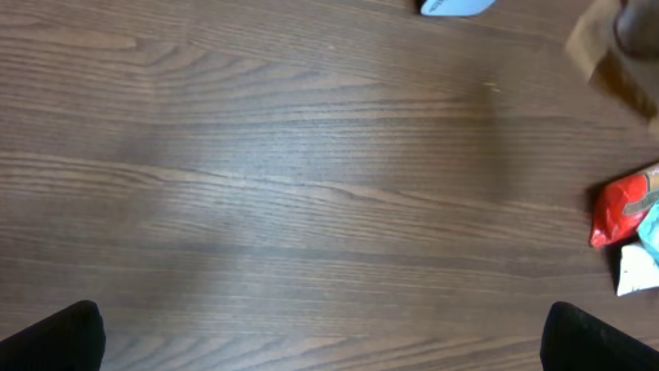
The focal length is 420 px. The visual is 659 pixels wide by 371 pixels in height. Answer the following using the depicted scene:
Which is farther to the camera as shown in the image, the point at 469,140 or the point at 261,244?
the point at 469,140

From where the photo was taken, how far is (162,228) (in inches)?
15.85

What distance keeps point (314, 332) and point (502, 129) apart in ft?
1.09

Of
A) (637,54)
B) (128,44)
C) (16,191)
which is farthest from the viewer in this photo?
(128,44)

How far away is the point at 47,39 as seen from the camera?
0.38 metres

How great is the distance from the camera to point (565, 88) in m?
0.56

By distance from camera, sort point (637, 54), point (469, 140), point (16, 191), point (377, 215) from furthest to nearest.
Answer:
point (469, 140) > point (377, 215) > point (16, 191) > point (637, 54)

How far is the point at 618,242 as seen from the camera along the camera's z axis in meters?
0.58

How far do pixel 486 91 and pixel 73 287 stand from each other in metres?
0.50

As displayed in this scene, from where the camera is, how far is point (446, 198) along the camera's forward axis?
501mm

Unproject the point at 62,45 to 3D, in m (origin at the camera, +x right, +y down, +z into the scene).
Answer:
(-0.251, -0.131, 0.381)

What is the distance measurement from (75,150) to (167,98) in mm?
97

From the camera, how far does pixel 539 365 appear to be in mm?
531

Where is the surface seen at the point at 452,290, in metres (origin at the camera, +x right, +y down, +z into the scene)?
(0.144, 0.122, 0.498)

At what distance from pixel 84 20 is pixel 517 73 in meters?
0.50

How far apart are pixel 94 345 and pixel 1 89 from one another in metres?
0.39

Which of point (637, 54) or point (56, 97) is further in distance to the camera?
point (56, 97)

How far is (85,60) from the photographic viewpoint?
15.23 inches

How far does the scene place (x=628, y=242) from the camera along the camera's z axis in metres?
0.58

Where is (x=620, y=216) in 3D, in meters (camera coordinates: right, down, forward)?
(0.359, 0.038, 0.524)

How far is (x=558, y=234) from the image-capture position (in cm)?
54.9

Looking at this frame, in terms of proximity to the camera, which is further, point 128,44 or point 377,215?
point 377,215

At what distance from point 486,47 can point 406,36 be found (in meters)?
0.11
